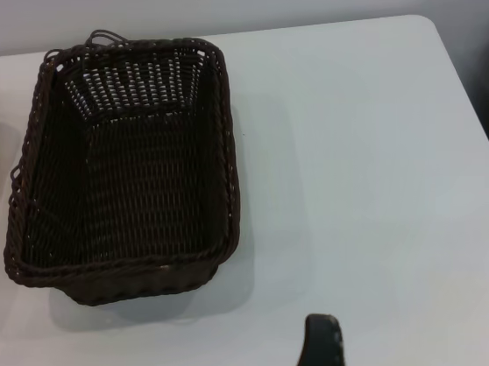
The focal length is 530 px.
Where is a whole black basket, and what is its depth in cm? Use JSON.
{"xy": [128, 166], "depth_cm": 59.1}
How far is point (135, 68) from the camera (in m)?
0.595
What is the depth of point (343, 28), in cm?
71.6
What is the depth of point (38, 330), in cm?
49.4
